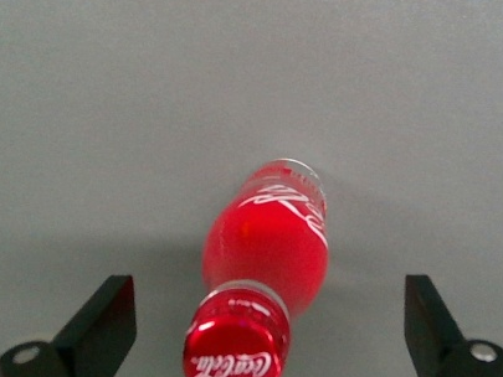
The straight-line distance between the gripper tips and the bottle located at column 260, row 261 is 1 cm.
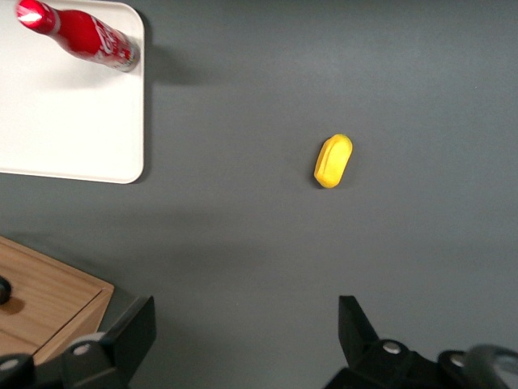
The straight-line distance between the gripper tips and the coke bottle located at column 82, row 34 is 35 cm.
